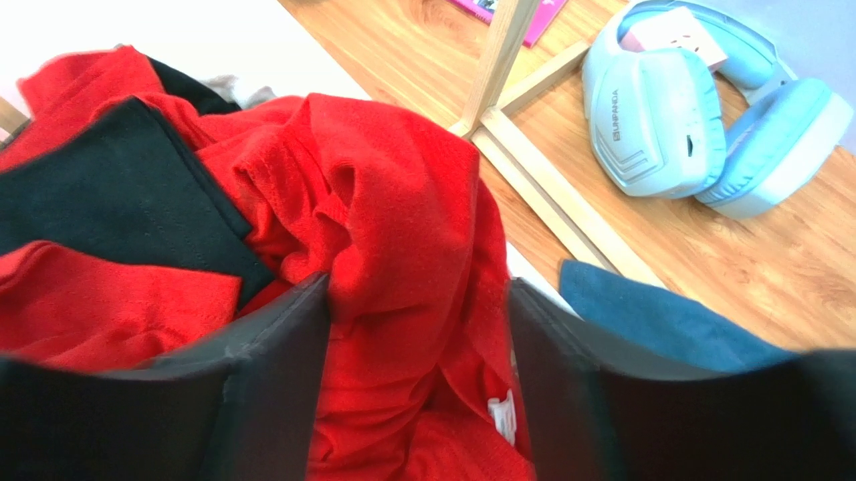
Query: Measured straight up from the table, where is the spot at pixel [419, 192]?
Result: 20.0 centimeters.
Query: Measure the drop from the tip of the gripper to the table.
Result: 16.1 centimeters.
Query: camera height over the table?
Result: 30.7 centimeters.
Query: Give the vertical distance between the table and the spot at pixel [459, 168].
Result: 19.2 centimeters.
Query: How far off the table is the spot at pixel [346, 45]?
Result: 0.0 centimeters.
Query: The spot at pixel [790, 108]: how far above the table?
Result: 8.9 centimeters.
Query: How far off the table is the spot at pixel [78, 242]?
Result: 14.8 centimeters.
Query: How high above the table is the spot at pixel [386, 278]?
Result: 18.4 centimeters.
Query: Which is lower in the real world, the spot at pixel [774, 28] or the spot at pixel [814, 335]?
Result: The spot at pixel [814, 335].
